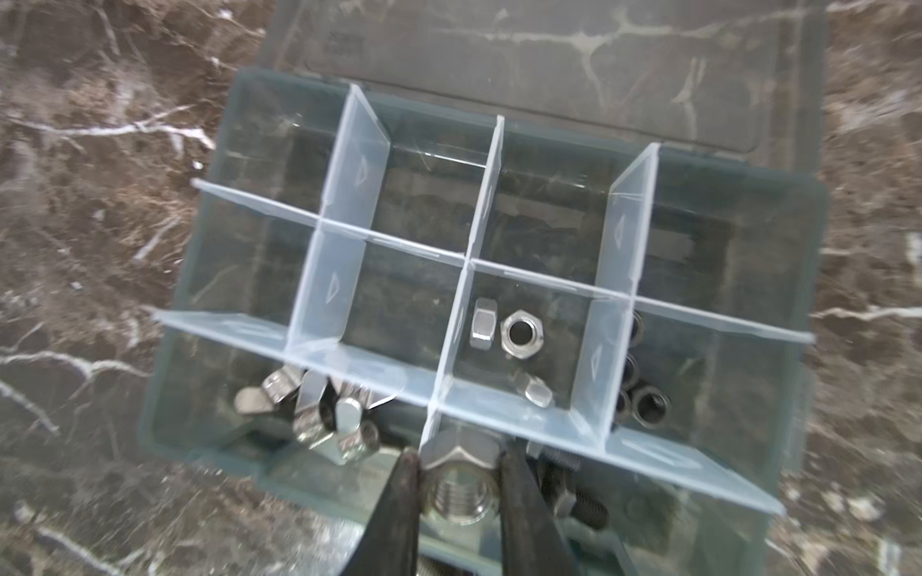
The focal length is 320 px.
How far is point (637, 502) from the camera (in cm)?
18.4
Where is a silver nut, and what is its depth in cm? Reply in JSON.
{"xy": [523, 329], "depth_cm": 19.2}
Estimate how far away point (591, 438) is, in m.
0.145
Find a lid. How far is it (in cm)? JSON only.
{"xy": [661, 68], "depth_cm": 20.0}
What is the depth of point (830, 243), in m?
0.184
